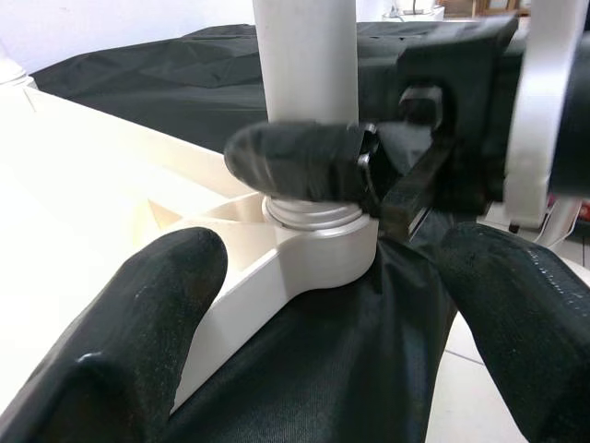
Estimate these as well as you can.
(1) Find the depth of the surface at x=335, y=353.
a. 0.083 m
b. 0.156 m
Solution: b
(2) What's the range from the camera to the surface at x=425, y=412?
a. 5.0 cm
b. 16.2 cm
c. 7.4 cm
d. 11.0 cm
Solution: b
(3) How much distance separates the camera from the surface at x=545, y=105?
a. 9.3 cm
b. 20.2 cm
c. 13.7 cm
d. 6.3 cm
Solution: a
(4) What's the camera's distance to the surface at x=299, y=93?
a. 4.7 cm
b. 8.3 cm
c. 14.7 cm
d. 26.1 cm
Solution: c
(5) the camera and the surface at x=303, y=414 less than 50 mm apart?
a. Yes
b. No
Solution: b
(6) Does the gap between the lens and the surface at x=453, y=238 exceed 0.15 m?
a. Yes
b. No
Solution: b
